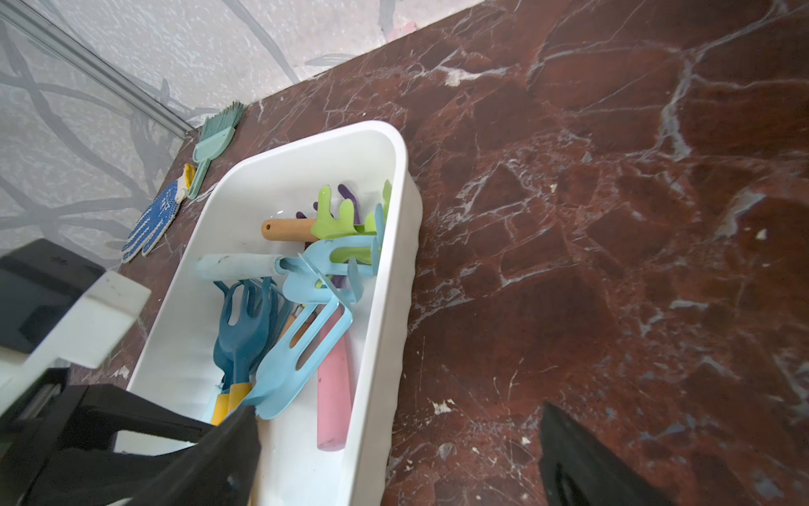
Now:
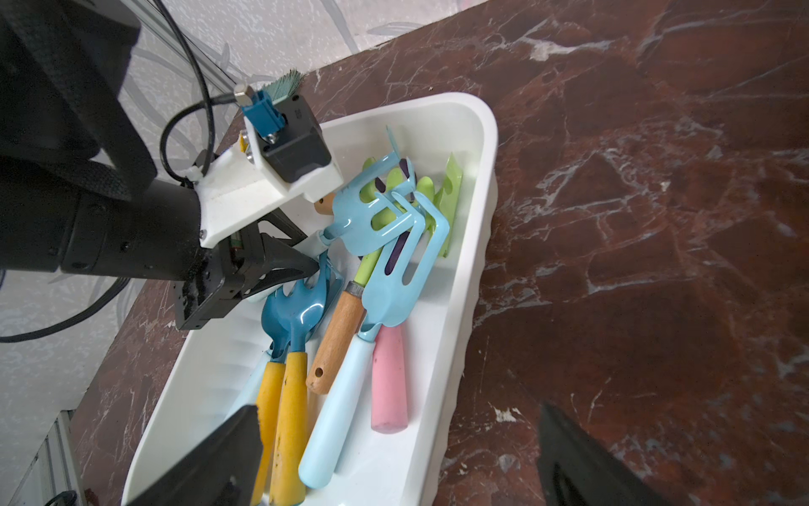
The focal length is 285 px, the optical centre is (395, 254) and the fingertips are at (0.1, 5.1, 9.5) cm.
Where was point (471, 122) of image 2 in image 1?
[388, 146]
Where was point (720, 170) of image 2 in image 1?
[591, 171]
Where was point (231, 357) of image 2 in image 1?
[184, 395]
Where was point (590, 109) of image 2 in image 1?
[495, 126]
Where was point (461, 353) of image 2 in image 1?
[398, 357]
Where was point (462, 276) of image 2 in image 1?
[380, 289]
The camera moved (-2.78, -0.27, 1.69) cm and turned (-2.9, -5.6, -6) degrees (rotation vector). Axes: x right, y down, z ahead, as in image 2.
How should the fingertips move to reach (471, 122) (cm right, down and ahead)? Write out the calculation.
Same point in image 1: (388, 146)
Lens distortion: small
Without the rotation = (388, 146) rotated by (2.9, 5.6, 6) degrees = (428, 130)
Shift in x = 428 - 471 = -43 px
Pixels from centre = 428 - 395 = 33 px
Depth = (focal length * move right - pixels from centre * move ahead) / shift = (285 * (-2.78) - 33 * 1.69) / (-43) = (-792.3 - 55.77) / (-43) = -848.07 / (-43) = 19.7 cm
Right of the camera ≈ 5.3 cm
Down from the camera ≈ -8.6 cm
From the fingertips = (right, down, depth) - fingertips = (5.3, -8.6, 19.7) - (0.1, 5.1, 9.5) = (5.2, -13.7, 10.2) cm
Between the fingers? no
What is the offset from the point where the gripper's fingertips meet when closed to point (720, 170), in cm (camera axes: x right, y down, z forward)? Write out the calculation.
Same point in image 1: (591, 171)
Lens distortion: small
Without the rotation = (591, 171) rotated by (2.9, 5.6, 6) degrees = (648, 172)
Shift in x = 648 - 720 = -72 px
Pixels from centre = 648 - 395 = 253 px
Depth = (focal length * move right - pixels from centre * move ahead) / shift = (285 * (-2.78) - 253 * 1.69) / (-72) = (-792.3 - 427.57) / (-72) = -1219.87 / (-72) = 16.9 cm
Right of the camera ≈ 19.4 cm
Down from the camera ≈ -4.7 cm
From the fingertips = (right, down, depth) - fingertips = (19.4, -4.7, 16.9) - (0.1, 5.1, 9.5) = (19.3, -9.8, 7.4) cm
Between the fingers? no
